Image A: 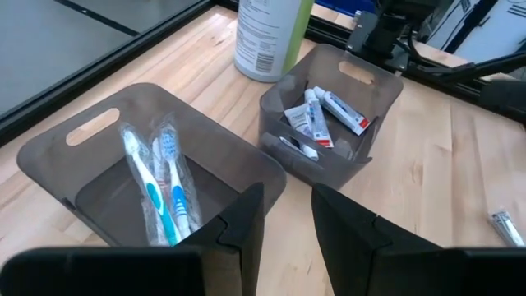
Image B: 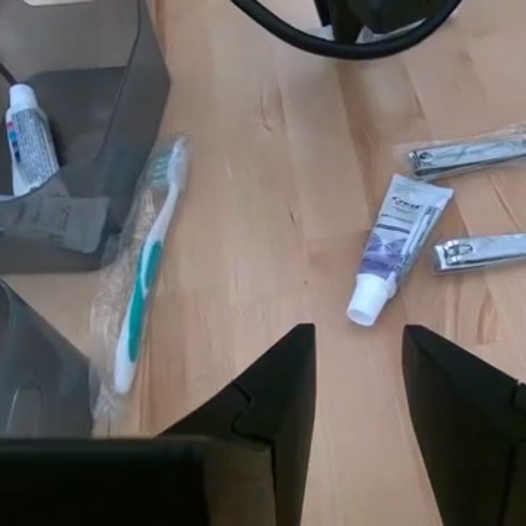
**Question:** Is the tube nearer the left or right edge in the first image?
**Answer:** right

